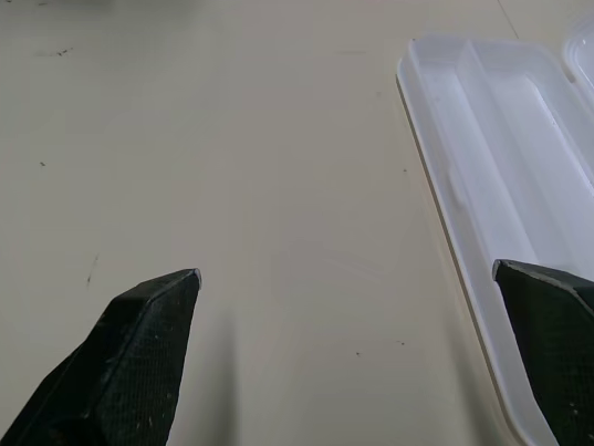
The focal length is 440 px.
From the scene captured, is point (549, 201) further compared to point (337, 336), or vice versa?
point (549, 201)

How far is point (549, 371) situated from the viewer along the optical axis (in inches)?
3.11

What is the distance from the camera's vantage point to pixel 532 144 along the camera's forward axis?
0.224m

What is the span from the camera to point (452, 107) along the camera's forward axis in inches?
8.92

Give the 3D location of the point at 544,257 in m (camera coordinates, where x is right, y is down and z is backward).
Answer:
(0.108, 0.015, -0.187)

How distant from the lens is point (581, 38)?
0.931 ft

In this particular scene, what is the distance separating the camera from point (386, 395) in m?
0.142

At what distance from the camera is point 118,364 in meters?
0.063

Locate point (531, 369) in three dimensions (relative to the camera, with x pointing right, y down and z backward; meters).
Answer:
(0.047, 0.029, -0.086)

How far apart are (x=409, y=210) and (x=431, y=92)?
79 millimetres

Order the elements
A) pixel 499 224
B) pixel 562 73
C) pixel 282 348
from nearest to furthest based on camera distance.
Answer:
pixel 282 348
pixel 499 224
pixel 562 73

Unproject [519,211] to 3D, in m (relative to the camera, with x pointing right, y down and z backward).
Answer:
(0.102, -0.005, -0.198)

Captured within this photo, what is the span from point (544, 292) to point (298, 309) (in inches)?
3.35

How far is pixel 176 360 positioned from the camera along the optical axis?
8.7 cm

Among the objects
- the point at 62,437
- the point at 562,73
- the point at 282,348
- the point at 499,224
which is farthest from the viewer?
the point at 562,73

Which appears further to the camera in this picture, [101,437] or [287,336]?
[287,336]

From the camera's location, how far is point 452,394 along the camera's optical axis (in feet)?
0.482

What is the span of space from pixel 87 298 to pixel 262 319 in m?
0.056

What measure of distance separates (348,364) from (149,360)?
86mm

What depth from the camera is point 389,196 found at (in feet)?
0.619

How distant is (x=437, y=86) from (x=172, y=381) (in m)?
0.206

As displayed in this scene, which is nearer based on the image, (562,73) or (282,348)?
(282,348)

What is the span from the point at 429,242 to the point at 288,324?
0.235 feet
